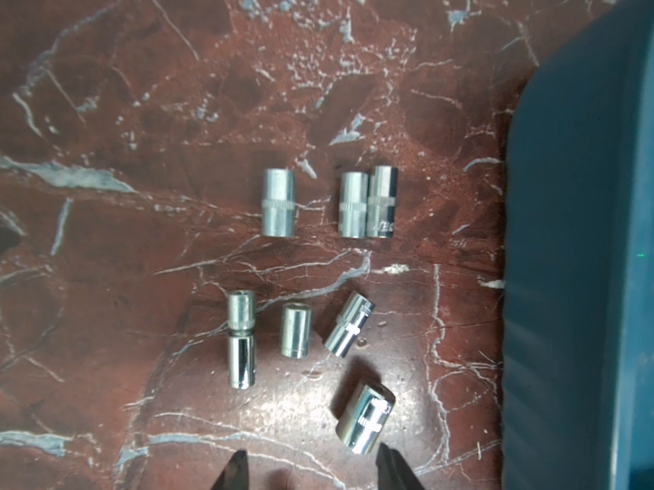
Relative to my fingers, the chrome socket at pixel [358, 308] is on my right.
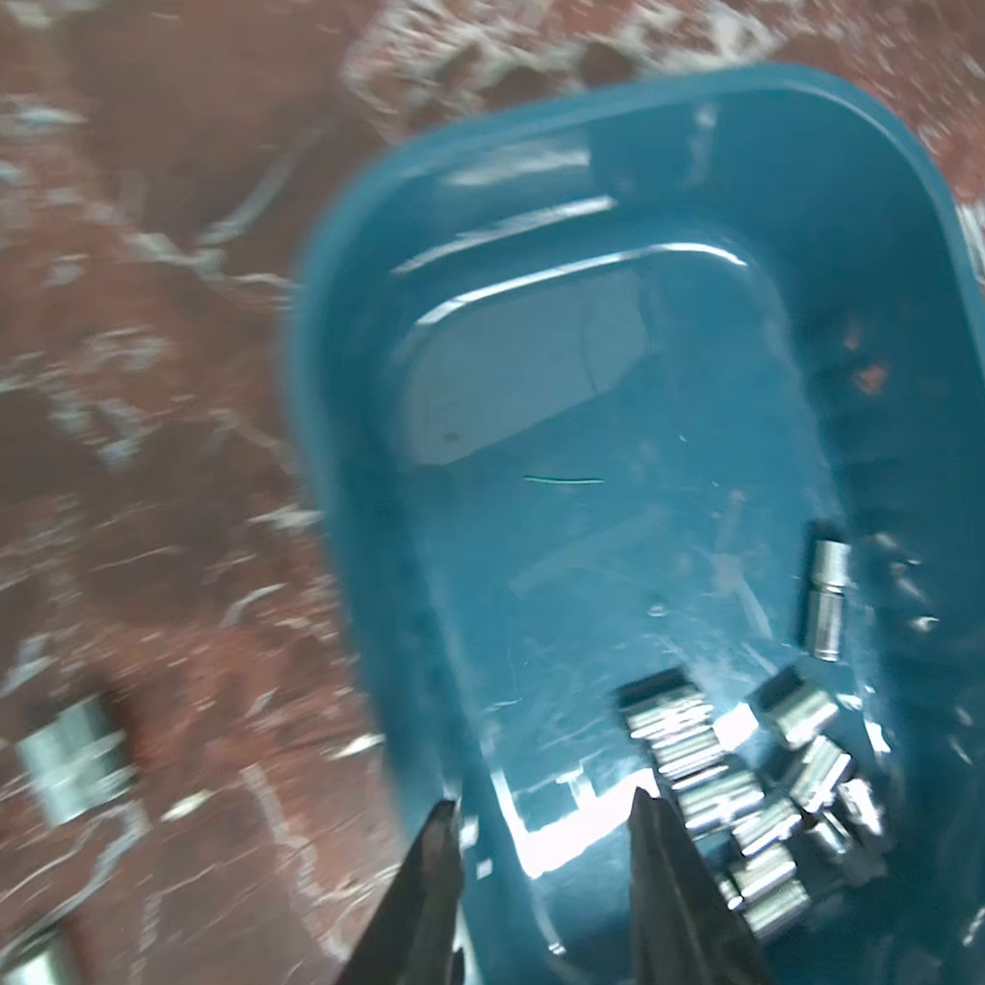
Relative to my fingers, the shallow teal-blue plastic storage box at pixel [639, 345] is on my right.
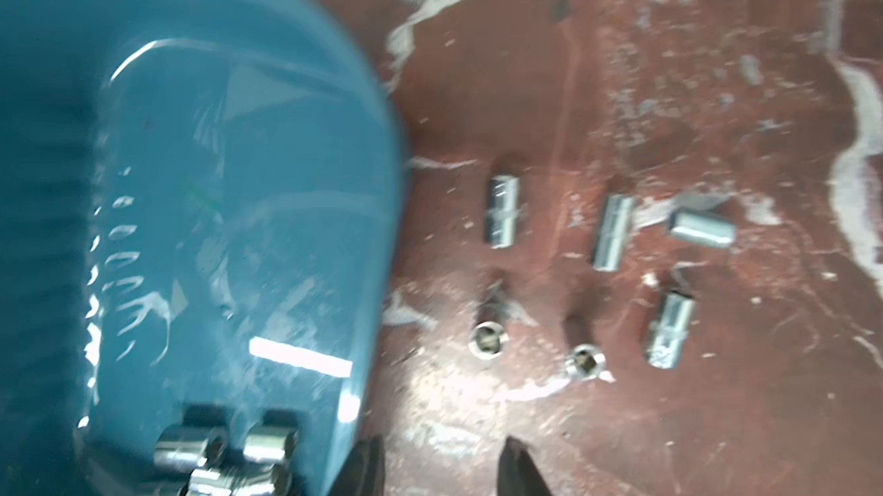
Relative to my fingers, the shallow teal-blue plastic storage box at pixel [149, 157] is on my left.
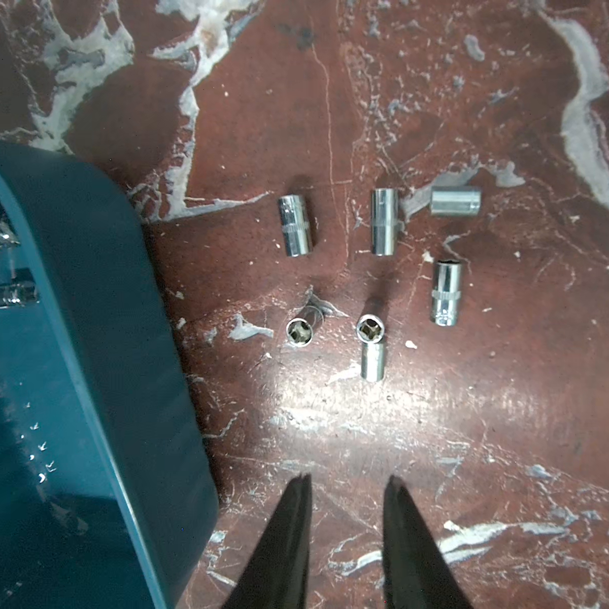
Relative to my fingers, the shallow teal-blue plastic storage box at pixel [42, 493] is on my left.
